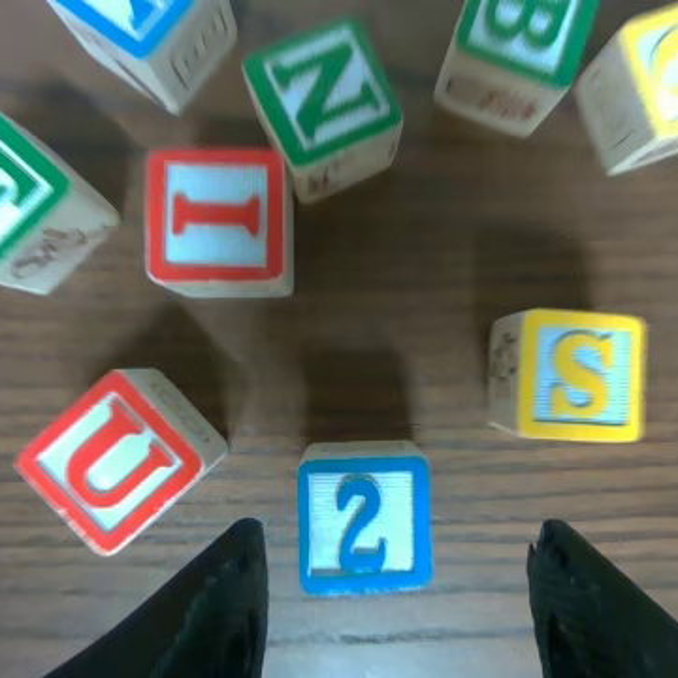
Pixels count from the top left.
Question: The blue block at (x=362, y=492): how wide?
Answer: 2.9 centimeters

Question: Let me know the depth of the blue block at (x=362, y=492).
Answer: 13.7 centimeters

